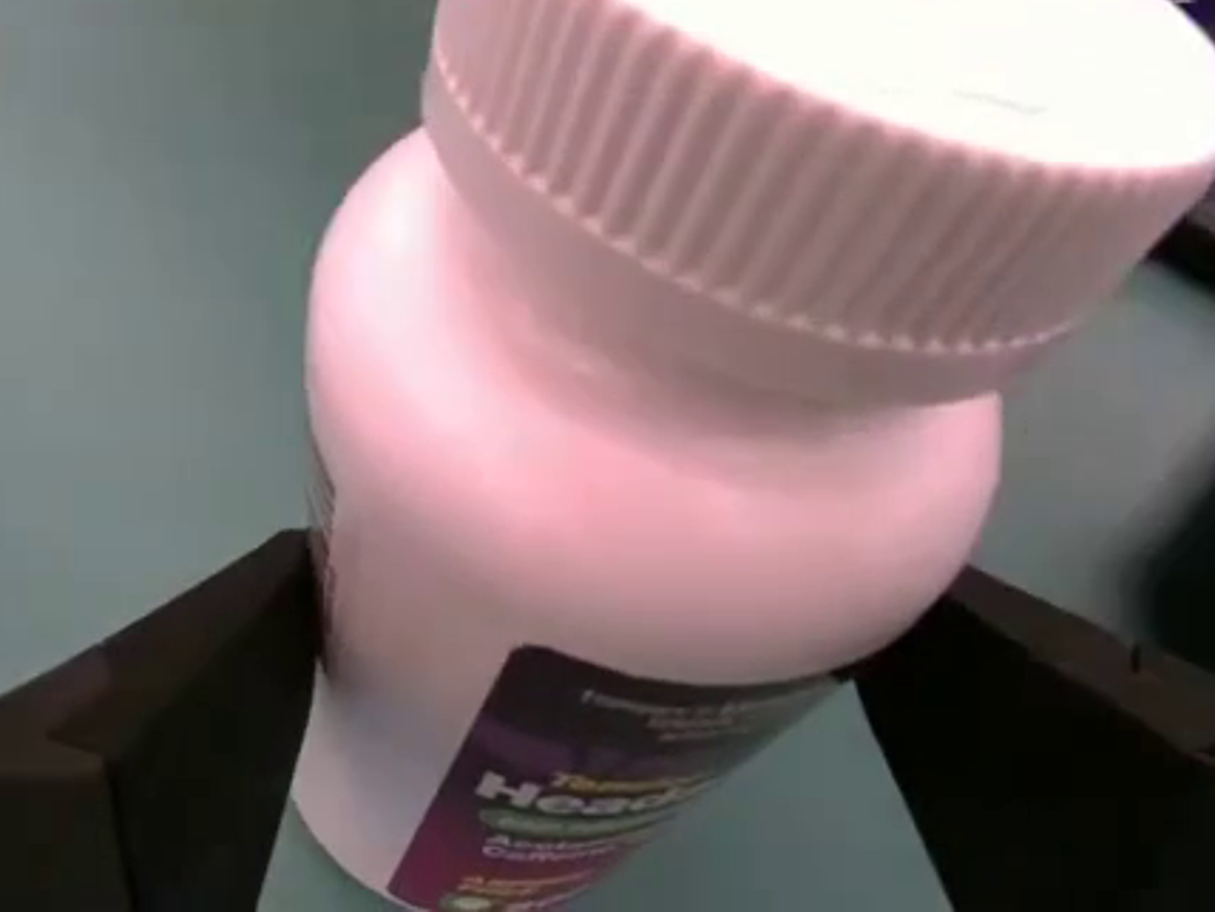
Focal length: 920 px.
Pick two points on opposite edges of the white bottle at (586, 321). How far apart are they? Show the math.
True size: about 5.7 cm
Edge pixels: (365, 176), (958, 566)
Size in the image = sqrt((958 - 365)^2 + (566 - 176)^2) = 710 px
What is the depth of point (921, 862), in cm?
15.0
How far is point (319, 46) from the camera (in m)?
0.279
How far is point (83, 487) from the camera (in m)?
0.172
